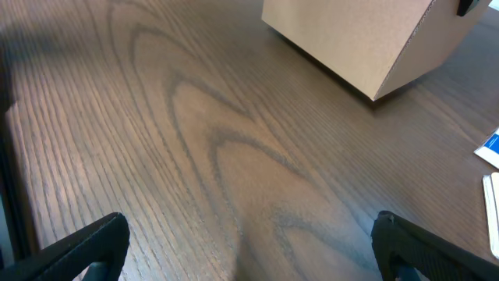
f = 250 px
### Tell me the horizontal and vertical moves to align the end effector with the box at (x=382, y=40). Give it in mm. Answer in a sentence.
It needs 114 millimeters right and 59 millimeters up.

### how much further forward from the gripper tips to the box
Give it in mm. Tell me briefly.
About 159 millimeters along the axis.

